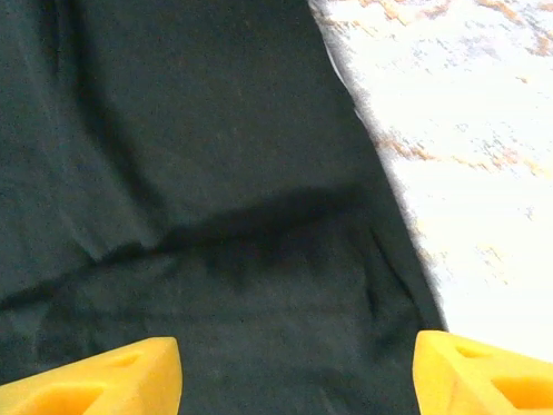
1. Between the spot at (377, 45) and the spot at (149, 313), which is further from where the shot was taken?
the spot at (149, 313)
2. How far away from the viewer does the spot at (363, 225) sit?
0.171m
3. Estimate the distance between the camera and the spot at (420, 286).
0.172m
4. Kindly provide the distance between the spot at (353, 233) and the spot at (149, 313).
0.097m
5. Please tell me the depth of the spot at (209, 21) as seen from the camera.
0.170m
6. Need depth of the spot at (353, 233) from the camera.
0.172m
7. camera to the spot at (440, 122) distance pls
0.151m
